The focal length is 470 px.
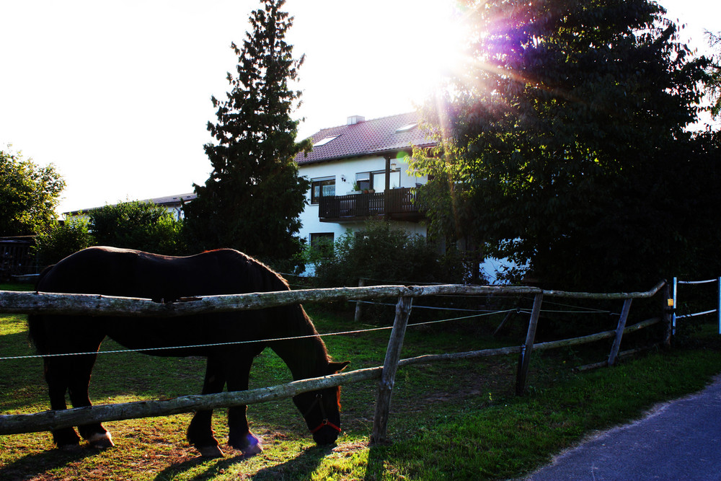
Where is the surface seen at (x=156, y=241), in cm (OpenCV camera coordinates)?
(-860, 3, 1977)

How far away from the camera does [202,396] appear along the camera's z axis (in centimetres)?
299

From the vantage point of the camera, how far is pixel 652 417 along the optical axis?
4410 mm

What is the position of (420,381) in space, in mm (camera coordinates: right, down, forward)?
(800, 1868, 6223)

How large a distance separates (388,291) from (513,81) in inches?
239

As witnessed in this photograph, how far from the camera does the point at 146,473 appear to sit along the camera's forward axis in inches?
129

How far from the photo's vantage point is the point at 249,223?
1753 cm

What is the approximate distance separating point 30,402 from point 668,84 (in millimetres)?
10338

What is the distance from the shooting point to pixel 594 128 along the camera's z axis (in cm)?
740

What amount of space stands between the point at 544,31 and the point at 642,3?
64.8 inches

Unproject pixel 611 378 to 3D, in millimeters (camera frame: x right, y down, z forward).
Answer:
(3014, 1652, 5617)

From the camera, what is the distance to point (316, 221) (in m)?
23.8

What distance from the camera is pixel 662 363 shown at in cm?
656

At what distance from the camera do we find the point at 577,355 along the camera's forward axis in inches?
303

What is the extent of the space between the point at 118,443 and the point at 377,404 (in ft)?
7.09

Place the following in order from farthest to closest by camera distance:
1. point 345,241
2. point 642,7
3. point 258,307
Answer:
point 345,241 → point 642,7 → point 258,307

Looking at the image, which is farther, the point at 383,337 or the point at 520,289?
the point at 383,337

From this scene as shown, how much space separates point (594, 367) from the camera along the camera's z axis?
6.43 metres

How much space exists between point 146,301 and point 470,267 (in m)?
9.52

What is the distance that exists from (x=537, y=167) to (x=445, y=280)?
4229mm

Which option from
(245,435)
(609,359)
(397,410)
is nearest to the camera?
(245,435)

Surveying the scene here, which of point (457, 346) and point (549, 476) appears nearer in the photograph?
point (549, 476)

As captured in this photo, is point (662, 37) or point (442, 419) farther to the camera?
point (662, 37)
